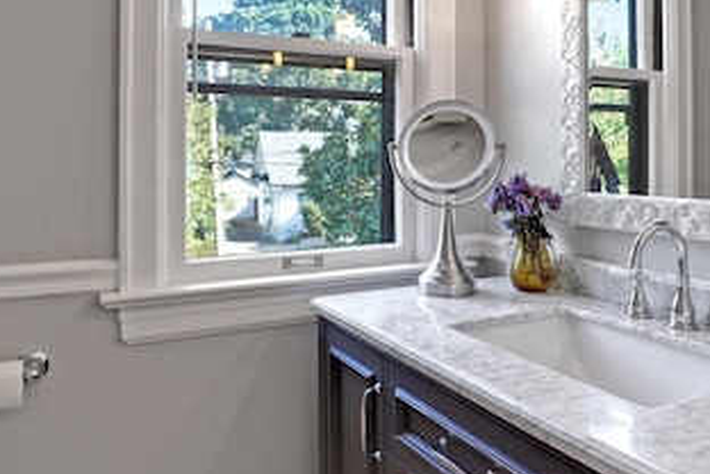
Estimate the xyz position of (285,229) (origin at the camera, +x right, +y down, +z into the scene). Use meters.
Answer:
(-0.19, -0.03, 1.88)

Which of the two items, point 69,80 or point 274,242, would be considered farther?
point 274,242

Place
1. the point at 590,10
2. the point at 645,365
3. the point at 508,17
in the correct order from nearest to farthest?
the point at 645,365 < the point at 590,10 < the point at 508,17

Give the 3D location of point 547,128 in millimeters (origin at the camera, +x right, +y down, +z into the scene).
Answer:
(544, -307, 1788)

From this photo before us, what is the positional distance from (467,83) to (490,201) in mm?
497

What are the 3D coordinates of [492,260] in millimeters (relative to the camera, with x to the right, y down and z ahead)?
(437, 67, 2058)

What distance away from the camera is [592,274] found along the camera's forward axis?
165 centimetres

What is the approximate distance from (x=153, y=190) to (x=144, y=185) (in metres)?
0.02

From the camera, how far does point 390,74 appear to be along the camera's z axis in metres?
1.95

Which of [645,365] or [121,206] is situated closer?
[645,365]

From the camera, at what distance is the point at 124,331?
5.56 feet

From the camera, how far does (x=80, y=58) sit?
5.22 feet

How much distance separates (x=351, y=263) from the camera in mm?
1946

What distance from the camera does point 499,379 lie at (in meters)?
1.10

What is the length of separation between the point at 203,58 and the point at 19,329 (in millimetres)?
771

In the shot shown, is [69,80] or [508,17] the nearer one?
[69,80]

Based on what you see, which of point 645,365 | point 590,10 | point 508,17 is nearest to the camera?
point 645,365

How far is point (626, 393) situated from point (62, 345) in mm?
1279

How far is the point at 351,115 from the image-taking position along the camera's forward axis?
1917 millimetres

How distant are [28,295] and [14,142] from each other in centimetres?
35

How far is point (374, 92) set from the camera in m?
1.94

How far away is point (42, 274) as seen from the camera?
1.60 m

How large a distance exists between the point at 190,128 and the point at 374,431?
88 centimetres
